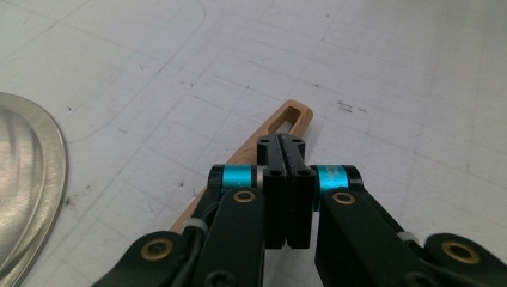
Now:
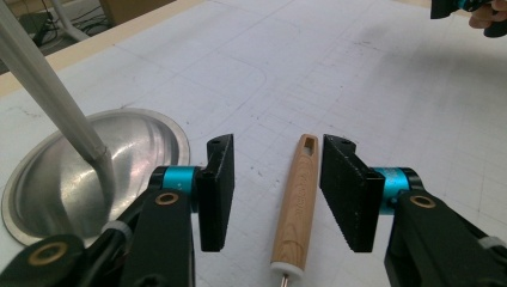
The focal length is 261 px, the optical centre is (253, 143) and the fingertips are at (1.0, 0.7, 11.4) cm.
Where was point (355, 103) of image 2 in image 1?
[352, 42]
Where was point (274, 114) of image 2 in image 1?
[220, 74]
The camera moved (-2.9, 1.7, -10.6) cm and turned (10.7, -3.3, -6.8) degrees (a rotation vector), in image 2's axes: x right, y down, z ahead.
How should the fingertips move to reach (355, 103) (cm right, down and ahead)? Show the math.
Same point in image 1: (352, 42)
Lens distortion: small
Corrected for the turn = (352, 42) rotated by (-10.7, 3.3, 6.8) degrees = (373, 106)
Shift in x = 373 - 355 = 18 px
Pixels from centre = 373 - 253 = 120 px
Depth = (focal length * move right - pixels from centre * move ahead) / shift = (261 * (-2.9) - 120 * (-10.6)) / 18 = (-756.9 - (-1272)) / 18 = 515.1 / 18 = 28.6 cm
Right of the camera = (x - centre x) * depth / focal length = (355 - 253) * 28.6 / 261 = 11.2 cm
Down from the camera = (y - centre y) * depth / focal length = (103 - 143) * 28.6 / 261 = -4.4 cm
From the fingertips = (right, down, depth) - fingertips = (11.2, -4.4, 28.6) - (1.0, 0.7, 11.4) = (10.2, -5.1, 17.2) cm
If I closed now, would that point be between the fingertips? no
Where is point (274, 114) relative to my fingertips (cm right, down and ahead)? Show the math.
Same point in image 1: (220, 74)
Lens distortion: small
Corrected for the turn = (220, 74) rotated by (-10.7, 3.3, 6.8) degrees = (241, 122)
Shift in x = 241 - 274 = -33 px
Pixels from centre = 241 - 253 = -12 px
Depth = (focal length * move right - pixels from centre * move ahead) / shift = (261 * (-2.9) - (-12) * (-10.6)) / (-33) = (-756.9 - 127.2) / (-33) = -884.1 / (-33) = 26.8 cm
Right of the camera = (x - centre x) * depth / focal length = (274 - 253) * 26.8 / 261 = 2.2 cm
Down from the camera = (y - centre y) * depth / focal length = (114 - 143) * 26.8 / 261 = -3.0 cm
From the fingertips = (right, down, depth) - fingertips = (2.2, -3.0, 26.8) - (1.0, 0.7, 11.4) = (1.2, -3.7, 15.4) cm
If I closed now, would that point be between the fingertips? no
